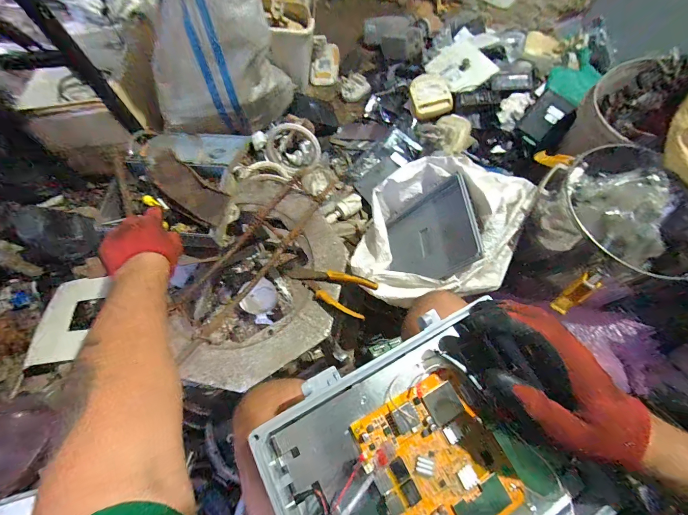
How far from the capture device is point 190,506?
209mm

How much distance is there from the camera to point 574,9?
1326 mm

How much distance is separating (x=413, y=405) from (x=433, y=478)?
6.2 centimetres

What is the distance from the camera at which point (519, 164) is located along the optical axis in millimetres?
929

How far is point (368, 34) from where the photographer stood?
1206 millimetres

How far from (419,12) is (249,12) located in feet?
3.372

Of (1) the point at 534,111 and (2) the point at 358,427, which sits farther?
(1) the point at 534,111

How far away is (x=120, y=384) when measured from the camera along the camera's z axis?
24.2cm

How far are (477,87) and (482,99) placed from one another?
0.052 meters

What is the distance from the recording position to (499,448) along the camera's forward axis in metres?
0.291

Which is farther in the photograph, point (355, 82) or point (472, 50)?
point (355, 82)

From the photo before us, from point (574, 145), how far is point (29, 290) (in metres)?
1.645

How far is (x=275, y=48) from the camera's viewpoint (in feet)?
3.362

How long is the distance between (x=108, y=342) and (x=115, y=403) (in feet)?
0.224

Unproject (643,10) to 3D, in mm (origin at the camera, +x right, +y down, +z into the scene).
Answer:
(888, -733, 878)

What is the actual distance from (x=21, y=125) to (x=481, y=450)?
1215mm

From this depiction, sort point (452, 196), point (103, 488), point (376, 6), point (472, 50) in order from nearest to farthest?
point (103, 488) < point (452, 196) < point (472, 50) < point (376, 6)

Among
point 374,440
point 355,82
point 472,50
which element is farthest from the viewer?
point 355,82

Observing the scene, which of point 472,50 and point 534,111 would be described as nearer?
point 534,111

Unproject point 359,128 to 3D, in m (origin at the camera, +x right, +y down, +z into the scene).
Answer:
(0.058, -0.481, 1.104)

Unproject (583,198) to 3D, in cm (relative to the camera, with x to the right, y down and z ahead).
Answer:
(49.9, -12.3, 61.8)

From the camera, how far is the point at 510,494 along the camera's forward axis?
278mm

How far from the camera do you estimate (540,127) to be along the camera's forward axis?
0.876m
